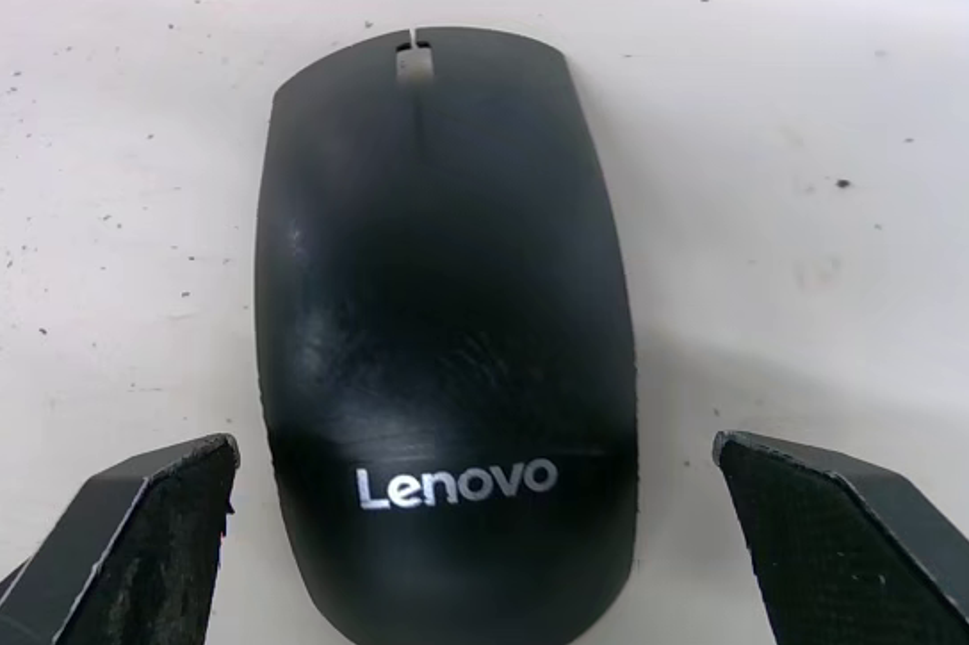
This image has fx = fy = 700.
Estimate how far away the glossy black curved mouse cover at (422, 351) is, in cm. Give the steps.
Physical span ≈ 5.4 cm
Endpoints: (260, 368), (631, 331)
Apparent span = √((631 − 260)² + (368 − 331)²) = 373 px
Depth = focal length × physical span ÷ apparent span = 700 × 5.4 ÷ 373 = 10.1 cm
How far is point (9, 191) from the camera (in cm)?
13.6
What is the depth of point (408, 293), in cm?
9.9
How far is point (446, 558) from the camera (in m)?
0.093
